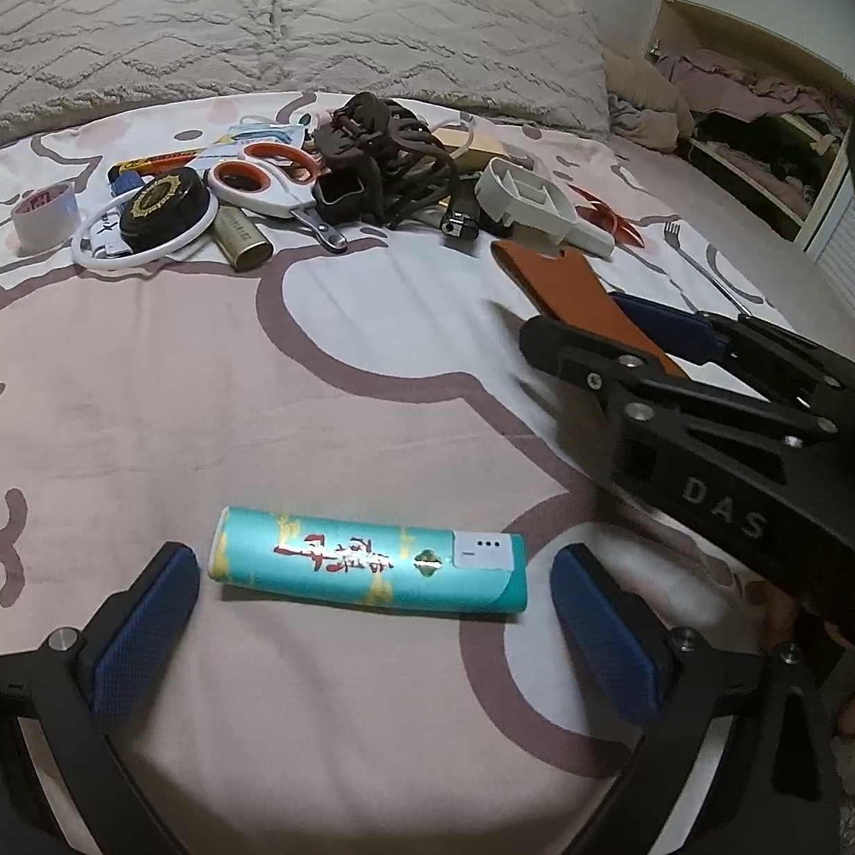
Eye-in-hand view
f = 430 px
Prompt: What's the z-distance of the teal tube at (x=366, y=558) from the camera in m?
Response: Roughly 0.096m

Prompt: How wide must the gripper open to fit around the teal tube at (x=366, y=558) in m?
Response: Roughly 0.020m

